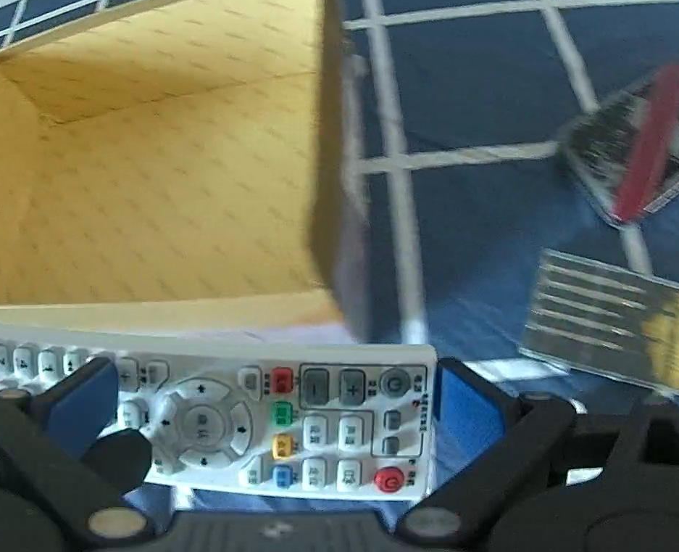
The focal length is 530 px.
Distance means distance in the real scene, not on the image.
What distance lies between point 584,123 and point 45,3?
648mm

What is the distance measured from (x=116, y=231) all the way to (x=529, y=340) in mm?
308

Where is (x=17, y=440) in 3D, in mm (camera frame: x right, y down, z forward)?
(-48, 26, 69)

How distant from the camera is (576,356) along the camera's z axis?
0.29 m

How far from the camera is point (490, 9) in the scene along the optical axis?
408 millimetres

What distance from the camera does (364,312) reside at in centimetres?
33.5

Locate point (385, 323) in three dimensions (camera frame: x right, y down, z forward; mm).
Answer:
(29, 29, 337)

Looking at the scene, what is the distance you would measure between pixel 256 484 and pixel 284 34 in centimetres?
34.6

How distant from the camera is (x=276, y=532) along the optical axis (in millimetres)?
57

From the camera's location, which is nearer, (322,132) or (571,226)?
(322,132)

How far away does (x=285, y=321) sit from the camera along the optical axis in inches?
10.32

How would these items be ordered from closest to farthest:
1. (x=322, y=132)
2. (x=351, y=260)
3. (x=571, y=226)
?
(x=322, y=132) < (x=351, y=260) < (x=571, y=226)

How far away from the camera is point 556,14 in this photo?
39.4 cm

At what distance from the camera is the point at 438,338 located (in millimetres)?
327

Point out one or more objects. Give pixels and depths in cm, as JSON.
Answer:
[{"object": "black-and-red packet", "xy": [651, 144], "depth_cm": 31.3}, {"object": "flat dark packet", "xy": [619, 326], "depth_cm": 29.5}]

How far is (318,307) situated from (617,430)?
172 mm

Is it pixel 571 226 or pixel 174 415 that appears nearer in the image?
pixel 174 415

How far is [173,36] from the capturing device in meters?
0.38
